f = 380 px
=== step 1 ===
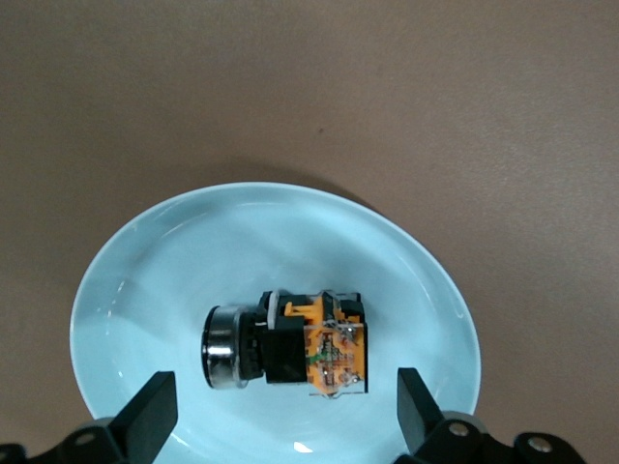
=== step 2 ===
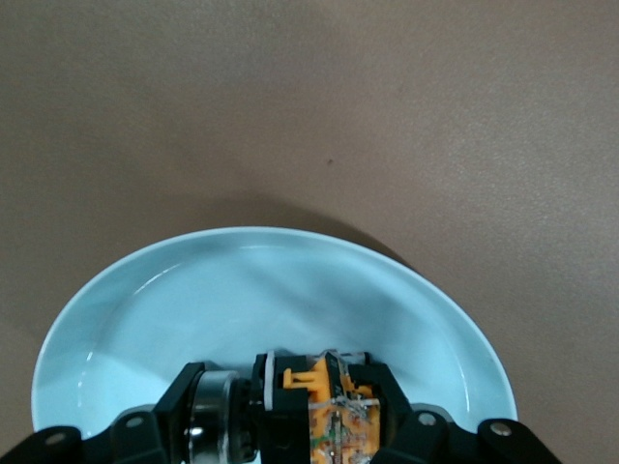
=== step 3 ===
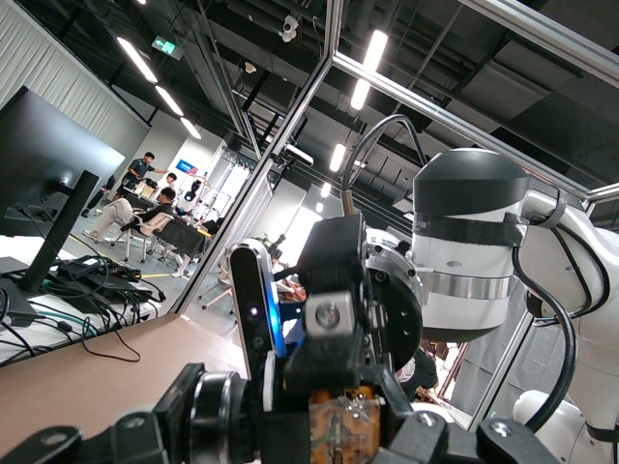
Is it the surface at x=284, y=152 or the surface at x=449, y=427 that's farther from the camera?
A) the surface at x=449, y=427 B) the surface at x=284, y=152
B
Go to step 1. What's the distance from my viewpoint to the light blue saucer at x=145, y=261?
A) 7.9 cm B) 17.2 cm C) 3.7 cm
B
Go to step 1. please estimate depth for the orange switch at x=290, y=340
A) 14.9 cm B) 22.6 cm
A
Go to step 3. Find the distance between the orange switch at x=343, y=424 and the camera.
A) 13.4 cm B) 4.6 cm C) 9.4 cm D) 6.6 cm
A
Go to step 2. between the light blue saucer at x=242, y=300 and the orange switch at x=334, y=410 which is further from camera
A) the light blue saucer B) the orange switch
A
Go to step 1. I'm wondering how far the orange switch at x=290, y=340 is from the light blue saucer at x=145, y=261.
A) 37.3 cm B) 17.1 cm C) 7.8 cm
C
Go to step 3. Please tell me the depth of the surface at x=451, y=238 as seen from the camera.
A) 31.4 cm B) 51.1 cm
A
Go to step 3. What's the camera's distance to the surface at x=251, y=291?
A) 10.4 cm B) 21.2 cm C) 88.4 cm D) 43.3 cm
B
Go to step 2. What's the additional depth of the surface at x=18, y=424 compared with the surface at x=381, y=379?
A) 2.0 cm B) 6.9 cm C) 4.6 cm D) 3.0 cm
C
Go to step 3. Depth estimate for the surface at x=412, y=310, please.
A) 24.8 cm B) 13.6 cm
A
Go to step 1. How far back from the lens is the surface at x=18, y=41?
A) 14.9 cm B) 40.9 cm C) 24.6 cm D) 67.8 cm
A
